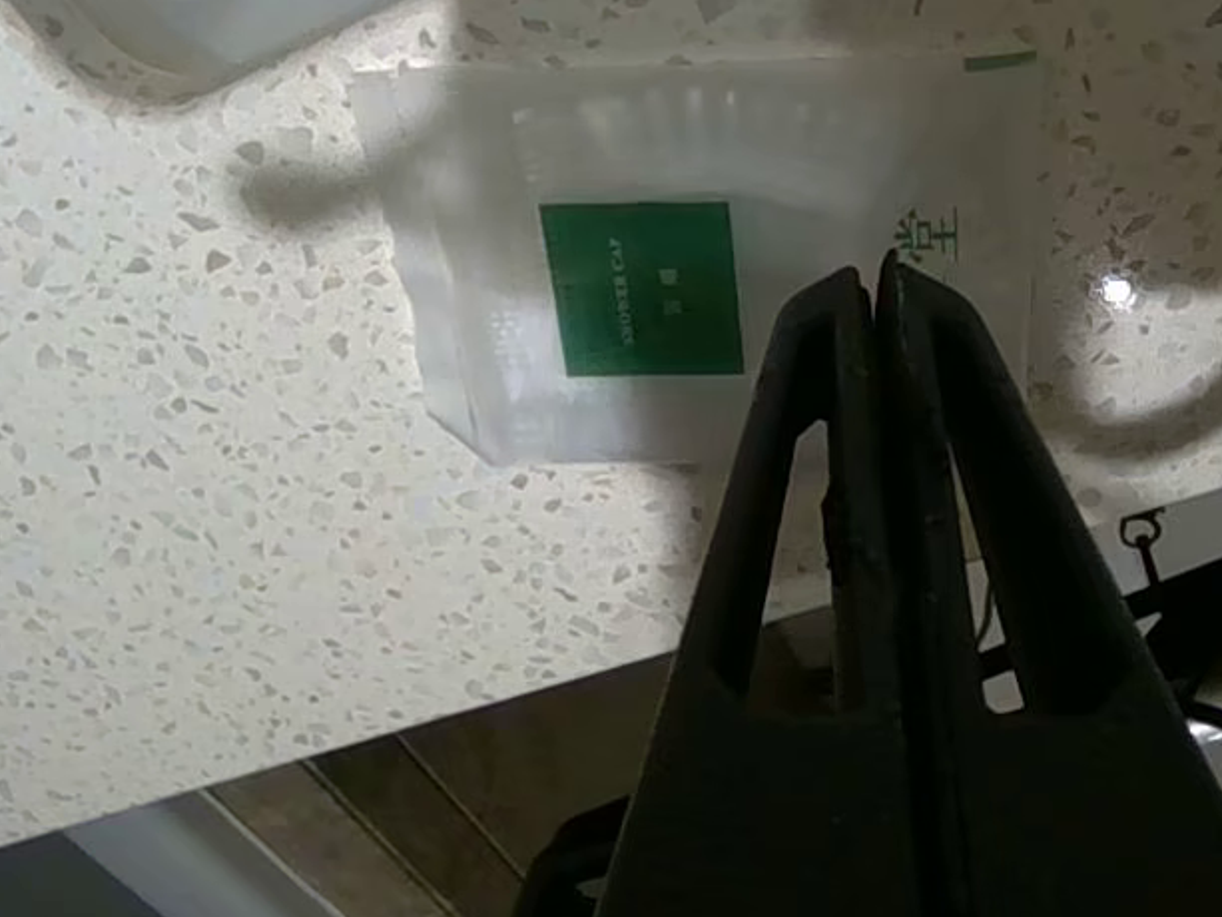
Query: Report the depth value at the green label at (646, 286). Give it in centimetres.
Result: 19.5 cm
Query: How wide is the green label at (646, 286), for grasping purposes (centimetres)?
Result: 2.8 cm
